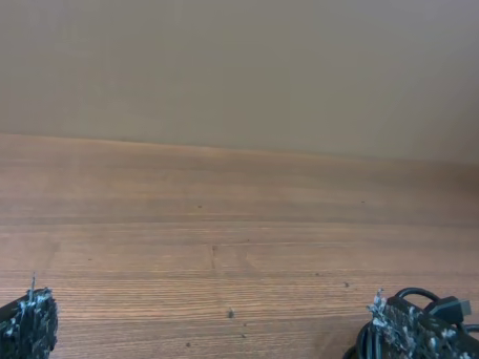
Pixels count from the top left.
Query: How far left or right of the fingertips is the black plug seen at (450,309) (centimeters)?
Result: Right 18.4 centimetres
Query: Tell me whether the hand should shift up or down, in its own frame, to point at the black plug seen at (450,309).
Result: Down
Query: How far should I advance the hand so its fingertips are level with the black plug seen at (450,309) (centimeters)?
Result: 13.2 centimetres
